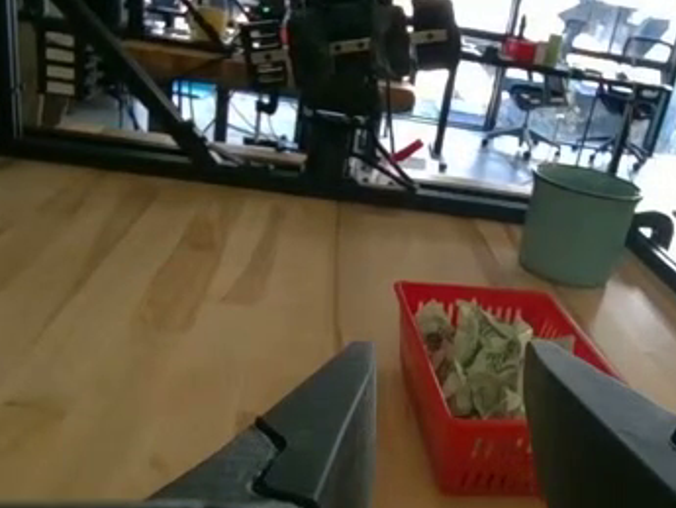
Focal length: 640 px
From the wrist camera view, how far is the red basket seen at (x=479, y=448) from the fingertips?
Measured from the fingertips, the red basket is 0.212 m away.
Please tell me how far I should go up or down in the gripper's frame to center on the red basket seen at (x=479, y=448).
For the arm to point straight at the red basket seen at (x=479, y=448), its up/down shift in the end effector's frame is 0.135 m down.
